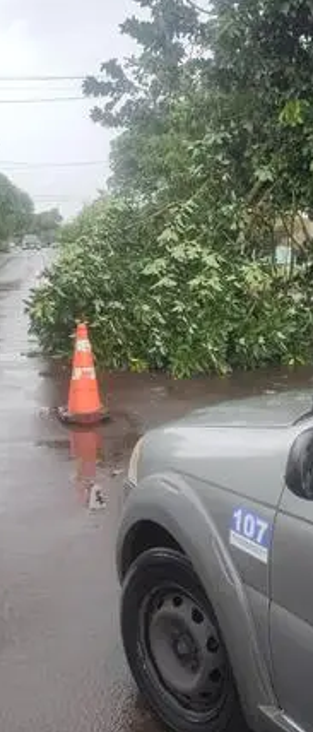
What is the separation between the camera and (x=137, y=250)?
467 inches

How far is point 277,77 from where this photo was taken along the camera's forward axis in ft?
24.4

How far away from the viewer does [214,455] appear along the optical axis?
9.08 feet

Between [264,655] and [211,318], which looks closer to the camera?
[264,655]

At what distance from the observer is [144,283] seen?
1124 cm

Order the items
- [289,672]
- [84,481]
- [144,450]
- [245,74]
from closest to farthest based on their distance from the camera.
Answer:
1. [289,672]
2. [144,450]
3. [84,481]
4. [245,74]

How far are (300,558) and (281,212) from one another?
7458 mm

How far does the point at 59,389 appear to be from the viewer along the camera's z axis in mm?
9726

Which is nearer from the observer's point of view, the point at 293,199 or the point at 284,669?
the point at 284,669

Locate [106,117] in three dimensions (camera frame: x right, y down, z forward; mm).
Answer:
(-1055, -5288, 18084)

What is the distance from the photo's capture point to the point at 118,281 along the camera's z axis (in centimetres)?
1127

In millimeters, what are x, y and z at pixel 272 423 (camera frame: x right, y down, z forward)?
(381, 188, 2786)

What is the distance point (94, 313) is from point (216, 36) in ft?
14.9

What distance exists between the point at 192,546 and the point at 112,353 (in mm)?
8495

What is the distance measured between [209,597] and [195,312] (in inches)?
327

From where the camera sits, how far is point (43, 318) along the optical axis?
11.6m

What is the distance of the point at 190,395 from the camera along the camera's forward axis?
31.1 feet

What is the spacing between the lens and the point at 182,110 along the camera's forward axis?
10.8 m

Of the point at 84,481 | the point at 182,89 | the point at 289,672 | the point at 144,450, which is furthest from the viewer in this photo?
the point at 182,89

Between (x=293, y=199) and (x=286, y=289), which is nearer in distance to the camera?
(x=293, y=199)

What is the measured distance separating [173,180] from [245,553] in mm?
10504

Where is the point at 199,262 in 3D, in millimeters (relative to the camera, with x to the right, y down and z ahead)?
(552, -1338, 10999)

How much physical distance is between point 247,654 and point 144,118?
14.6 m
